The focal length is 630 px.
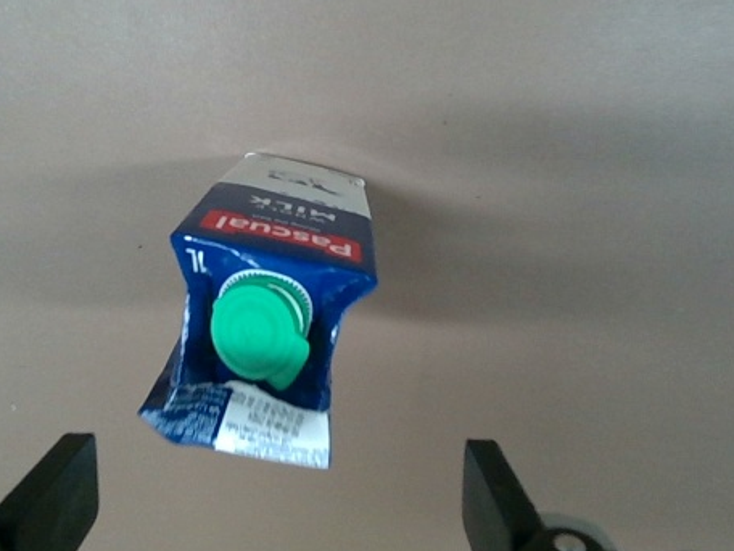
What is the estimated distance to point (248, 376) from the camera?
0.20m

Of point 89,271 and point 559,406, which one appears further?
point 559,406

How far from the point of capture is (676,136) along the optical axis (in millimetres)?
389

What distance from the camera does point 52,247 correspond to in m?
0.39

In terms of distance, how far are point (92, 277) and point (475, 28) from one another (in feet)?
0.95

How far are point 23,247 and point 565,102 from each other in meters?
0.36

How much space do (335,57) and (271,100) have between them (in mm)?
47

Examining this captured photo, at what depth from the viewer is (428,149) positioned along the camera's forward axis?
15.14 inches

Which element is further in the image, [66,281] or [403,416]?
[403,416]

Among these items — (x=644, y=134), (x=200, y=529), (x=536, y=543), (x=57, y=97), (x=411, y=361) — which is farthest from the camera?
(x=200, y=529)

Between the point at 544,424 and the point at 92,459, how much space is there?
1.194 ft

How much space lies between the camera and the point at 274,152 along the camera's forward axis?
1.250 ft

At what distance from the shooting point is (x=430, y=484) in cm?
46.5

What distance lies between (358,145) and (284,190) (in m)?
0.11

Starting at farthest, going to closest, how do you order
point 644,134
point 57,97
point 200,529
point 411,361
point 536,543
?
point 200,529
point 411,361
point 644,134
point 57,97
point 536,543

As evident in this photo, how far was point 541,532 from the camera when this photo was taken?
0.12 metres

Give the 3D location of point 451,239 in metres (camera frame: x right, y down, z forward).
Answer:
(0.053, -0.024, 0.404)

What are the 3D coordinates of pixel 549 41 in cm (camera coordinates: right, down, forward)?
(10.7, -13.8, 36.7)

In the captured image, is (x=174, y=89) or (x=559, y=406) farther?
(x=559, y=406)

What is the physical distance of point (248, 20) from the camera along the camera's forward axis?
354 mm

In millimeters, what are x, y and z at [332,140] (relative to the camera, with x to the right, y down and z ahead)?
(-22, -83, 380)

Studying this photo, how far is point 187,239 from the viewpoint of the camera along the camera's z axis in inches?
8.01

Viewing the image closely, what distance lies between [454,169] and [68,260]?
0.845 feet
